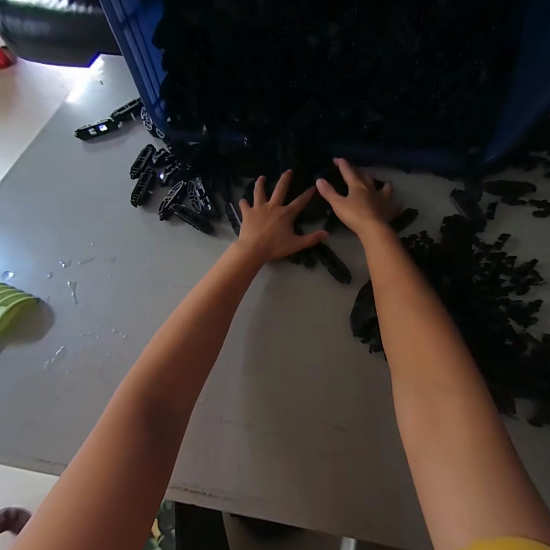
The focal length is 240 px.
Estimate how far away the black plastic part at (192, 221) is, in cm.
38.2
